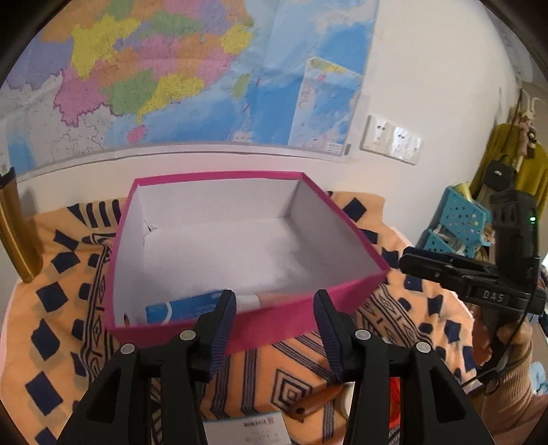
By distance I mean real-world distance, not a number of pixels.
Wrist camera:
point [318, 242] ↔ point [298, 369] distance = 0.208 m
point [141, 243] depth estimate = 0.283 m
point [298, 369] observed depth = 0.216 m
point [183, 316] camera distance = 0.210 m
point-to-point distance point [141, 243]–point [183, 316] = 0.152 m
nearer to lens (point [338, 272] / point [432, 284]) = point [338, 272]
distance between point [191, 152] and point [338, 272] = 0.311 m
